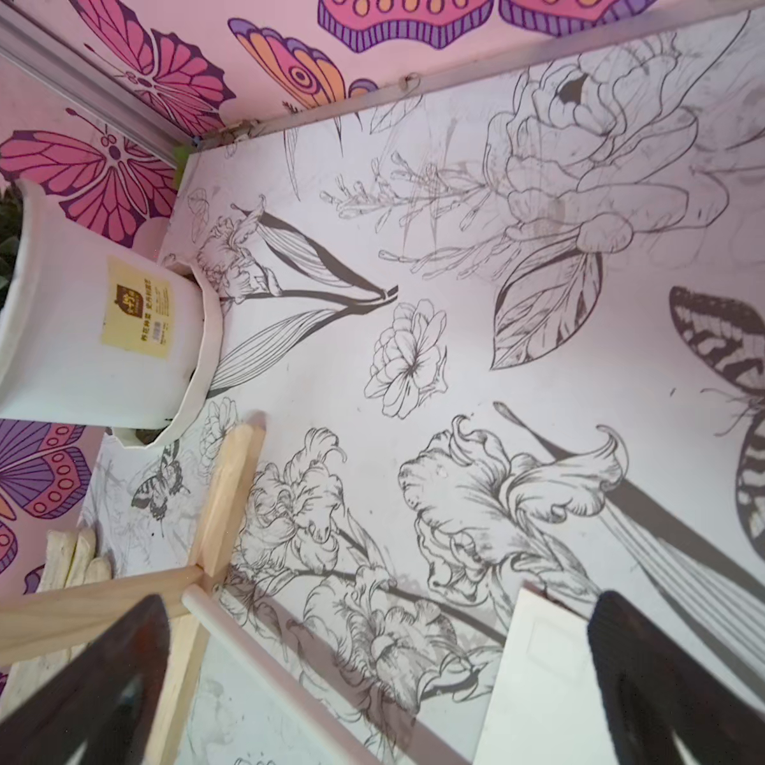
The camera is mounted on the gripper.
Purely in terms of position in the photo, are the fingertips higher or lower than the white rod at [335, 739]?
higher
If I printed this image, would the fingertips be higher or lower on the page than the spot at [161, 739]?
higher
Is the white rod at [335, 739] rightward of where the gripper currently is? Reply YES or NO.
NO
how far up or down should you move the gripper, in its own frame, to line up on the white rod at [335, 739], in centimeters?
14.5 cm down
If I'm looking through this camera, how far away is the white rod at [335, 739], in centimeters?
20.1 cm
